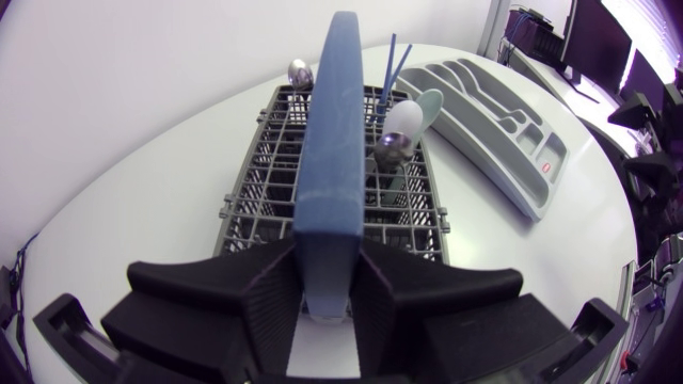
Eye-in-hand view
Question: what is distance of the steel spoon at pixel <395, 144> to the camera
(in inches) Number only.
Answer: 6.7

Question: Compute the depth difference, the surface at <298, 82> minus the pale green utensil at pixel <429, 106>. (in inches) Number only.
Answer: 2.1

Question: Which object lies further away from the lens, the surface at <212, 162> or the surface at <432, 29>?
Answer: surface at <432, 29>

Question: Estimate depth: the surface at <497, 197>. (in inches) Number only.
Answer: 11.9

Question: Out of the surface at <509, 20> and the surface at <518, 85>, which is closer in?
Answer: surface at <518, 85>

